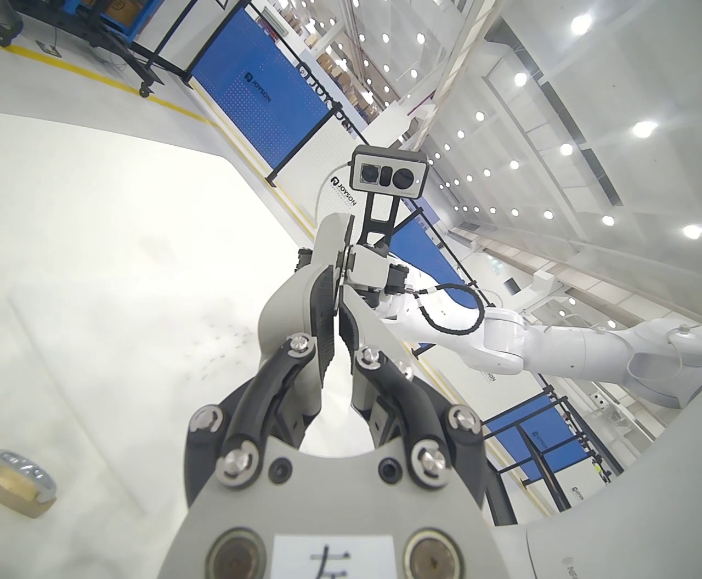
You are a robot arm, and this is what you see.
Operator: Compared with the spot at pixel [536, 264], is the spot at pixel [234, 60] farther from the camera?
Robot: No
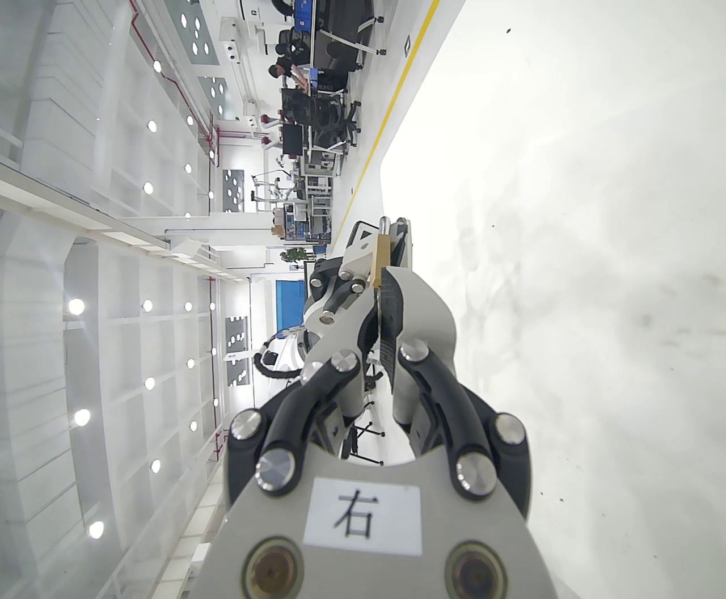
Operator: Compared with the spot at pixel [488, 138], is the spot at pixel [500, 454] farther from the camera?
Robot: No
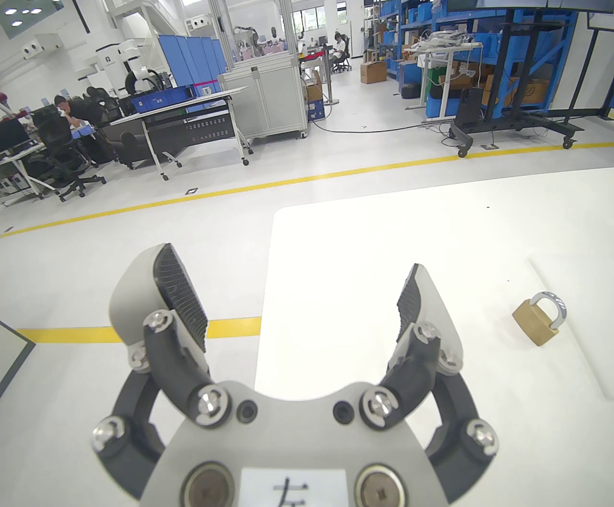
Operator: Compared with the spot at pixel [317, 92], is the padlock located at [537, 322] farther from the camera?
Robot: No
